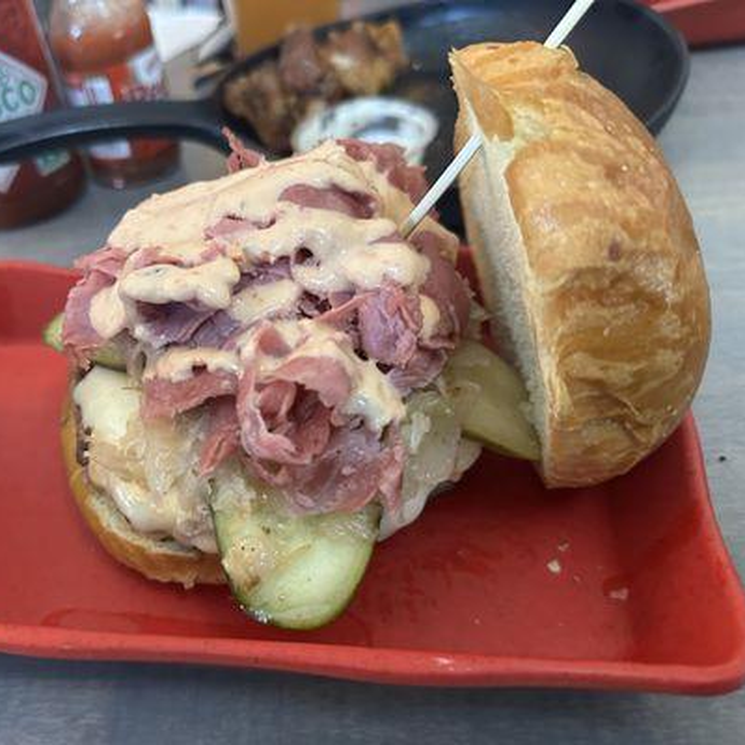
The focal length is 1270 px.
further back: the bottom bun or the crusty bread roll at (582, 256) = The bottom bun.
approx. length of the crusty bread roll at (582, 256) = 10.0 centimeters.
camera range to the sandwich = 29.8 centimeters.
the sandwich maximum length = 16.0 centimeters.
